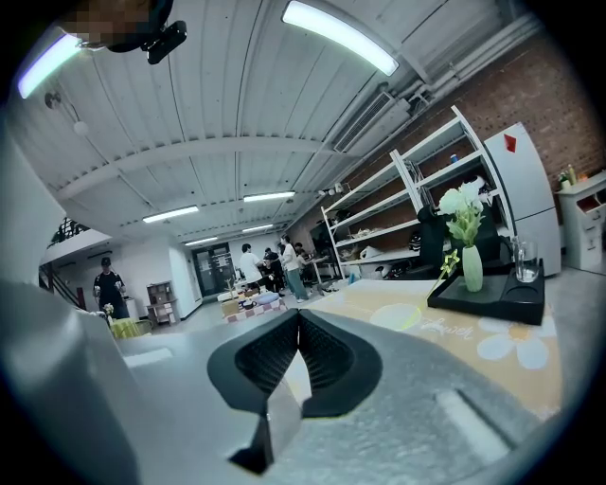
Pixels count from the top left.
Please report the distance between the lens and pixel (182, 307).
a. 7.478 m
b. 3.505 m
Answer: b. 3.505 m
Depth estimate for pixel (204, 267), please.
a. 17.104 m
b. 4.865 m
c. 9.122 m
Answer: b. 4.865 m
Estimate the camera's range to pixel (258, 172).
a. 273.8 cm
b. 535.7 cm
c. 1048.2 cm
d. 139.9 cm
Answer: a. 273.8 cm
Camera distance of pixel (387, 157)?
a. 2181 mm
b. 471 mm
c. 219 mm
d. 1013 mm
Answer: a. 2181 mm
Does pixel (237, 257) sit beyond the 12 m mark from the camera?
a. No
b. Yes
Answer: a. No
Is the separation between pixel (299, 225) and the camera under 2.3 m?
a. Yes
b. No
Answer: b. No
